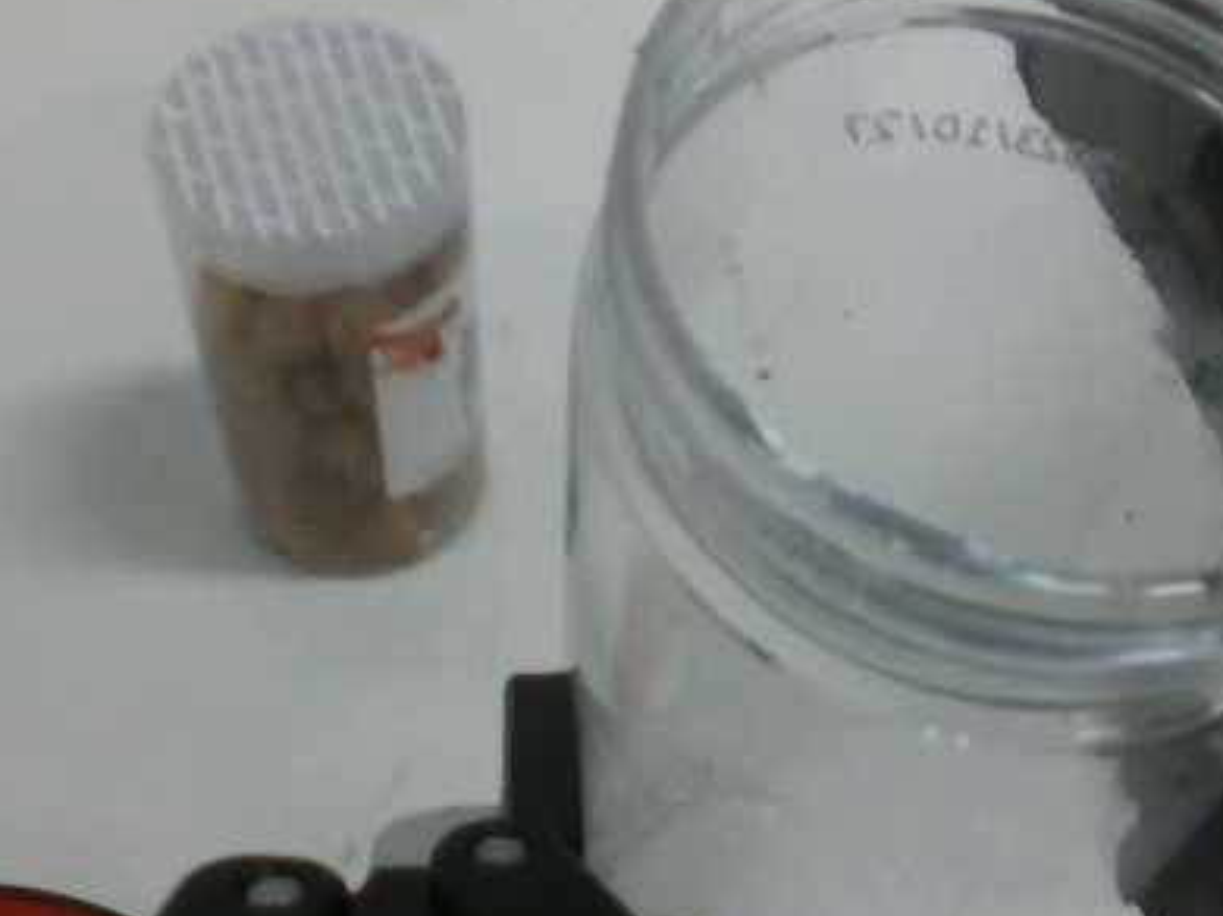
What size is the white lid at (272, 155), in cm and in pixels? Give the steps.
Real size ~ 6.1 cm
Opposite edges: (152, 155), (462, 155)
Apparent size = 462 - 152 = 310 px
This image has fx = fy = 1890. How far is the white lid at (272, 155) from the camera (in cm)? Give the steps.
Distance = focal length * real size / apparent size = 1890 * 6.1 / 310 = 37.2 cm
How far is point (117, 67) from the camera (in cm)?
56.7
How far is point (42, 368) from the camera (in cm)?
50.2
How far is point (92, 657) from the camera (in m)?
0.452
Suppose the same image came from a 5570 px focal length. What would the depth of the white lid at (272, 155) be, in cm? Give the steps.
Distance = focal length * real size / apparent size = 5570 * 6.1 / 310 = 109.6 cm
